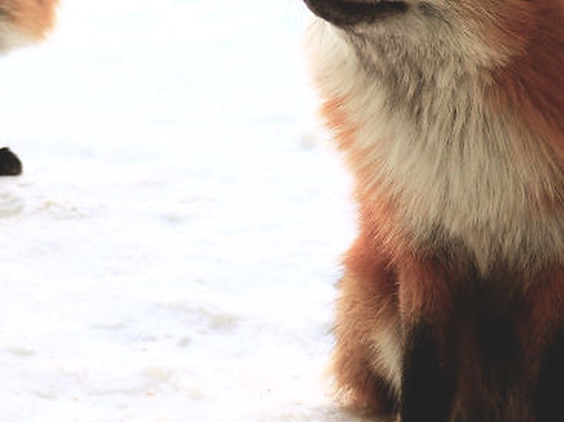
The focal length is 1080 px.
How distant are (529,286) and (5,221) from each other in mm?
2311

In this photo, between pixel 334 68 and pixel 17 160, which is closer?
pixel 334 68

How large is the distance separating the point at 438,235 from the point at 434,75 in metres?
0.29

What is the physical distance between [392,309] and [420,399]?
225mm

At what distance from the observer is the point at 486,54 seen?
1836mm

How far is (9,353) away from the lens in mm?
2693

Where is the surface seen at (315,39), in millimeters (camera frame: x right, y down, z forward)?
(63, -324, 2058)

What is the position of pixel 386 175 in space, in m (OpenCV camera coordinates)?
(0.19, -0.06, 1.97)

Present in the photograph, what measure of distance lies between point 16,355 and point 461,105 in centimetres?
139

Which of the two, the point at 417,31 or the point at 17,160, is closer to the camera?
the point at 417,31

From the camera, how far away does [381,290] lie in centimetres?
223

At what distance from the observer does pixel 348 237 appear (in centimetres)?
387

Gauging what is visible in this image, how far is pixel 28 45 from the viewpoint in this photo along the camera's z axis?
13.5ft

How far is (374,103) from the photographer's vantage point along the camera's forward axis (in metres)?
1.96

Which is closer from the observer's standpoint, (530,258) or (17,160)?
(530,258)

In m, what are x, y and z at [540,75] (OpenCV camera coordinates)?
(0.43, -0.22, 1.84)

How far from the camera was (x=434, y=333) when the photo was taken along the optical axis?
202 cm

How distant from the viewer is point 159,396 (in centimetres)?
257

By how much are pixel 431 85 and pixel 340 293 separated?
0.70 meters

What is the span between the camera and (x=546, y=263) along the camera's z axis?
1.93 m

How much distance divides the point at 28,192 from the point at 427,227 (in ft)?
8.17
